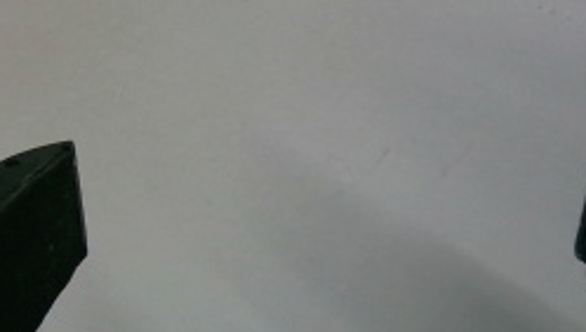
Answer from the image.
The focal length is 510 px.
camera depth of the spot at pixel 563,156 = 0.15 meters
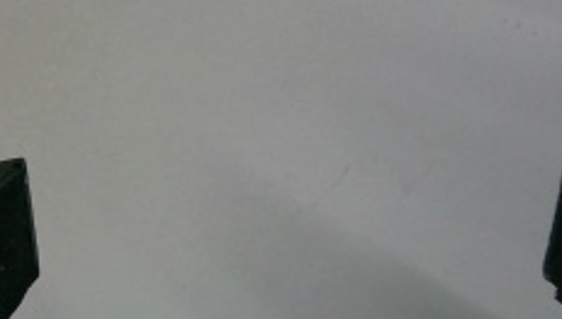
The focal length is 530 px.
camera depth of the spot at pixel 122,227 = 0.16 meters
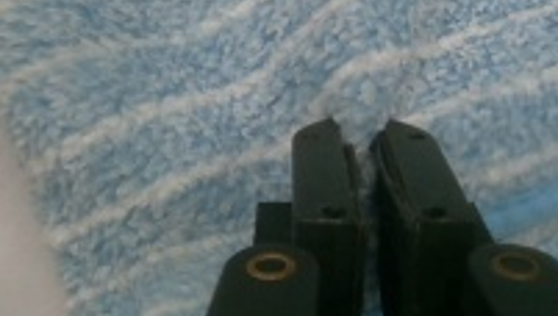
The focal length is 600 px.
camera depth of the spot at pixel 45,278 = 0.12 meters
